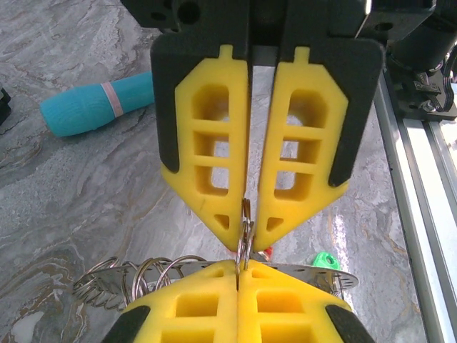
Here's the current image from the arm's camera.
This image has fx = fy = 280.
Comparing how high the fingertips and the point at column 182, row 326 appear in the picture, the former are higher.
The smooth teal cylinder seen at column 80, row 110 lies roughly 250 mm from the fingertips.
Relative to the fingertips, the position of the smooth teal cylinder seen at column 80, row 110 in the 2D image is higher.
